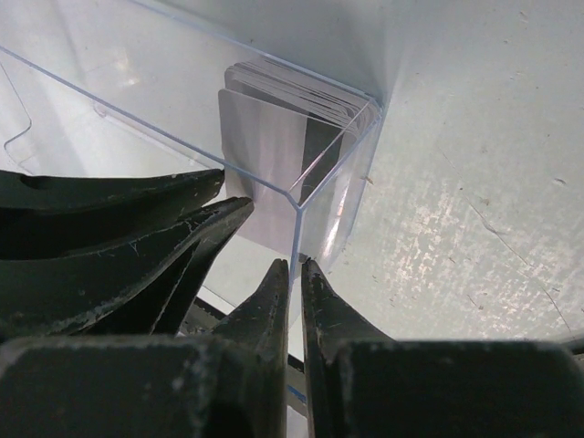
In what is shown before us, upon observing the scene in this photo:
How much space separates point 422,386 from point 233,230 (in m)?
0.142

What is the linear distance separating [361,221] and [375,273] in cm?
3.7

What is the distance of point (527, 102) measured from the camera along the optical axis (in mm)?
118

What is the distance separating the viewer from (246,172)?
164 mm

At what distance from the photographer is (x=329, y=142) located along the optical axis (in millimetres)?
137

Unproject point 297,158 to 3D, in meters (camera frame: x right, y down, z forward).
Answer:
(0.002, -0.023, 0.147)

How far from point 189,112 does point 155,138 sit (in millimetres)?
50

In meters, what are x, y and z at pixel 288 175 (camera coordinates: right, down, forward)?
(-0.001, -0.017, 0.153)

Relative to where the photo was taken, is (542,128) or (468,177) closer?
(542,128)

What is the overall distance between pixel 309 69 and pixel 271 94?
0.076 ft

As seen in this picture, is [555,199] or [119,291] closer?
[119,291]

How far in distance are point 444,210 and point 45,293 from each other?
0.141 m

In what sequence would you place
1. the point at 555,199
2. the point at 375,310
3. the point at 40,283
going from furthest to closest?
the point at 375,310, the point at 555,199, the point at 40,283

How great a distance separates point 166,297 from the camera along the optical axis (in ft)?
0.468

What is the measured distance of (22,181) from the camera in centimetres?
11.3

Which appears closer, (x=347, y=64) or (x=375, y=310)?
(x=347, y=64)

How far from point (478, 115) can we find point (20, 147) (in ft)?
1.517

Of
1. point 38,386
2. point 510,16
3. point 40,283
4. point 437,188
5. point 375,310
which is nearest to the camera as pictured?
point 38,386

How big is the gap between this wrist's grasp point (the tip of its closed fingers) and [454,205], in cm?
6.8

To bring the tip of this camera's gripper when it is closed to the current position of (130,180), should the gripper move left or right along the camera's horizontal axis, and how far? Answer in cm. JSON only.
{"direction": "left", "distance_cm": 6.0}

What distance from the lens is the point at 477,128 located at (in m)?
0.131

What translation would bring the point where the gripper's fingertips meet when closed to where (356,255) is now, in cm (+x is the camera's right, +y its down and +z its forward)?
(3.3, 0.2, 6.5)

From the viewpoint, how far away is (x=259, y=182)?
164 millimetres

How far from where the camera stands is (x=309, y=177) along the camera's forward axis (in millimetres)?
149

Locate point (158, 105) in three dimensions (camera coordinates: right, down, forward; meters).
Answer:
(-0.077, -0.066, 0.227)

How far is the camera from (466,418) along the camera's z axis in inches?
1.19

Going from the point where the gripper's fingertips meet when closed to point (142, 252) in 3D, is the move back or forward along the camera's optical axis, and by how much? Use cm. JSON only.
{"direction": "back", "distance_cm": 2.9}
